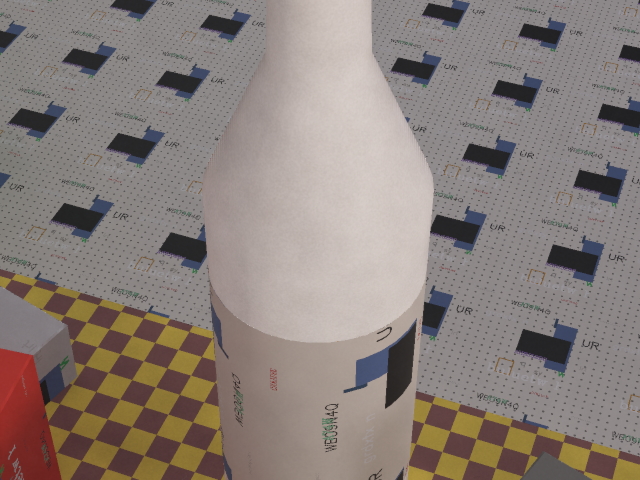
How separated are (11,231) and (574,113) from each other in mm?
983

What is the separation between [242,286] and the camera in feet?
1.348

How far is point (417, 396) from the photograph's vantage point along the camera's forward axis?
1.941 feet

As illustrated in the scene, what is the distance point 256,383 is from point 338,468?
0.168ft

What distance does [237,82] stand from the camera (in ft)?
7.542

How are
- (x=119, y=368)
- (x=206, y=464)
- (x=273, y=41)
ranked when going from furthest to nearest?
(x=119, y=368) > (x=206, y=464) > (x=273, y=41)

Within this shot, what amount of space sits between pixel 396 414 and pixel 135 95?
186.8 centimetres

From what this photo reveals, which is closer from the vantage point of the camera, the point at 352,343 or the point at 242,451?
the point at 352,343

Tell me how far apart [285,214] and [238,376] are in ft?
0.274

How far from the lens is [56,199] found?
6.802 feet

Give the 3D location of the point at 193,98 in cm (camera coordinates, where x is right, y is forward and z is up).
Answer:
(-22.5, 226.5, 25.1)

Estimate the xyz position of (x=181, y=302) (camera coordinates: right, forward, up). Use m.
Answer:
(-0.207, 1.912, -0.094)

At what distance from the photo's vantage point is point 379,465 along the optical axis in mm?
478

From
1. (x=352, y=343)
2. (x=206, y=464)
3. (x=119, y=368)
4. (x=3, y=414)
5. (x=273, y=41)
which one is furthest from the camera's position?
(x=119, y=368)

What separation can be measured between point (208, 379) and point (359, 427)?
0.524ft

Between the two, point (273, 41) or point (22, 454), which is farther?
point (22, 454)

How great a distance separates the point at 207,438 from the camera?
0.574m

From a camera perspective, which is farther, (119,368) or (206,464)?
(119,368)

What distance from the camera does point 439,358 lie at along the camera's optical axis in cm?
183.6

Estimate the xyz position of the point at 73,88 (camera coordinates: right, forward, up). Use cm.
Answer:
(-44.1, 228.4, 27.1)

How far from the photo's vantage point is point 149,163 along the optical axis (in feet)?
7.015

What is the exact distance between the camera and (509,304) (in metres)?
1.912

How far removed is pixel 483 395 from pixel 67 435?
1.267m
